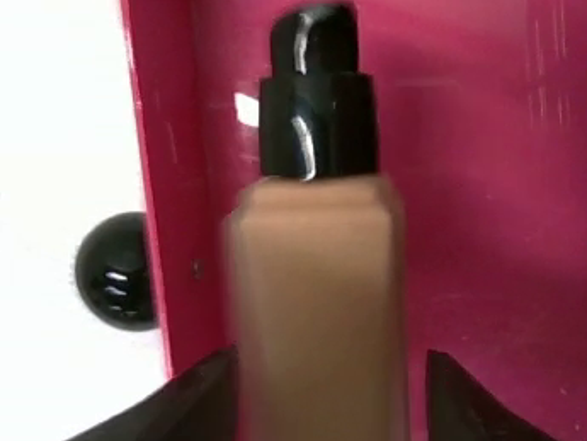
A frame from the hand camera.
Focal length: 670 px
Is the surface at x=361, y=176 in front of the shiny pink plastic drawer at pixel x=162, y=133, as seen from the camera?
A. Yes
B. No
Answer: A
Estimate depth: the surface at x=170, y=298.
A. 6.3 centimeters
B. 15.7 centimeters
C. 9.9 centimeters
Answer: B
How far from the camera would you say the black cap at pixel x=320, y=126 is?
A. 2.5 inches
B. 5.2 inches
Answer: B
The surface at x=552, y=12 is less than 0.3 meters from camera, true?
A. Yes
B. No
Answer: A
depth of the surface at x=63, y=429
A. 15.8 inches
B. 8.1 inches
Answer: B
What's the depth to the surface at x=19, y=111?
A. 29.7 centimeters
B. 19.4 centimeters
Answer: B
